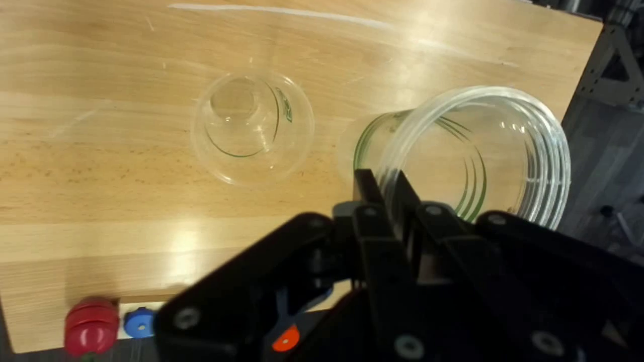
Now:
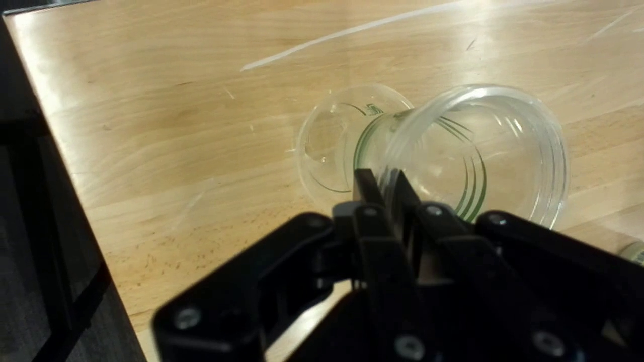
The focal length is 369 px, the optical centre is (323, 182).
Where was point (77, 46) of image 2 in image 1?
out of view
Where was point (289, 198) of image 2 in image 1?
[182, 143]
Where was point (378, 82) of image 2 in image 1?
[297, 66]
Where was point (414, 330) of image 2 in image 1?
on the gripper
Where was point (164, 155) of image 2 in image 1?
[61, 60]
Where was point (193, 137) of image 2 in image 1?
[99, 53]
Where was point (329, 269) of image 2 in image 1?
on the gripper
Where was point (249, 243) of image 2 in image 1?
[130, 172]
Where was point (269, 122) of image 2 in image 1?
[183, 67]
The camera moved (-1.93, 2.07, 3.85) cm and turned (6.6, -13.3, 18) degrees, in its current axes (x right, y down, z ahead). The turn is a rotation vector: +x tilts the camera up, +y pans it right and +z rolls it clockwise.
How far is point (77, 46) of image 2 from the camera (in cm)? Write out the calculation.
Match in image 1: out of view, so can't triangulate
Depth ≈ 29.4 cm
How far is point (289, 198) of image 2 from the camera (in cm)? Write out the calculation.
Match in image 1: (182, 143)
Lens distortion: small
With the camera's turn undone = (182, 143) rotated by (-6.6, 13.3, -18) degrees = (274, 216)
Parallax in y = 216 - 198 = 18 px
Pixels from centre = 216 - 182 = 34 px
Depth = (focal length × move down - pixels from centre × move ahead) / parallax = (369 × 2.07 - 34 × 3.85) / 18 = (763.83 - 130.9) / 18 = 632.93 / 18 = 35.2 cm
